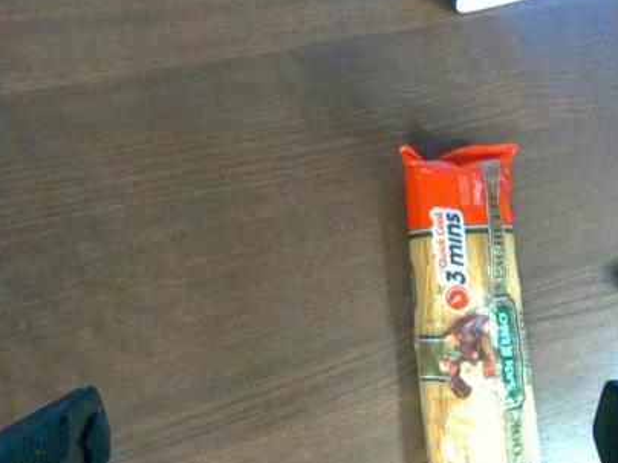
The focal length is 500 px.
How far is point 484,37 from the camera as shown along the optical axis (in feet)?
1.390

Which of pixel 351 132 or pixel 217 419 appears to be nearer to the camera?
pixel 217 419

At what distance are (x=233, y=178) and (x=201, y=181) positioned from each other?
2.4cm

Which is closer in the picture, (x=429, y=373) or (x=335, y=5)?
(x=429, y=373)

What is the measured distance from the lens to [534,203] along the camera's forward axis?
1.324 feet

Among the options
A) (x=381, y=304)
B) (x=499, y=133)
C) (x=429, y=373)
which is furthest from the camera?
(x=499, y=133)

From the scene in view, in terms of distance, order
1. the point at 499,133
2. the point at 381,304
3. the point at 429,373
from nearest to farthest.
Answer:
the point at 429,373, the point at 381,304, the point at 499,133

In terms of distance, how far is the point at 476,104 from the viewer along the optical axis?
41.3 cm

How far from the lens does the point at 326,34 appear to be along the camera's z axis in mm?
409

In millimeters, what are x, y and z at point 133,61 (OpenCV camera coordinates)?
(-131, -128, 390)

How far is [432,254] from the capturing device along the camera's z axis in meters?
0.352

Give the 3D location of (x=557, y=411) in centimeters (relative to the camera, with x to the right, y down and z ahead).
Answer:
(19.9, 14.4, 37.6)

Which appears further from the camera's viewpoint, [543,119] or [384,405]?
[543,119]

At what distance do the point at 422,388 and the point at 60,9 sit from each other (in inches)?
15.39

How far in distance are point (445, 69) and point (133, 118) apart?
0.254m

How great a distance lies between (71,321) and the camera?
0.355m

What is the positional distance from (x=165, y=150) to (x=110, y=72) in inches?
2.86

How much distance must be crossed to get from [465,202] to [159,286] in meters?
0.228

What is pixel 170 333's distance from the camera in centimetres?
36.0

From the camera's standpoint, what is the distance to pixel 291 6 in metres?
0.410

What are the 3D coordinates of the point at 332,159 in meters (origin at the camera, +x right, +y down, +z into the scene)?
(0.020, -0.056, 0.392)

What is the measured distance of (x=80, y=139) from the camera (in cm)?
37.6

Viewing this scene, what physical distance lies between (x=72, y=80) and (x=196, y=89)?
88 mm
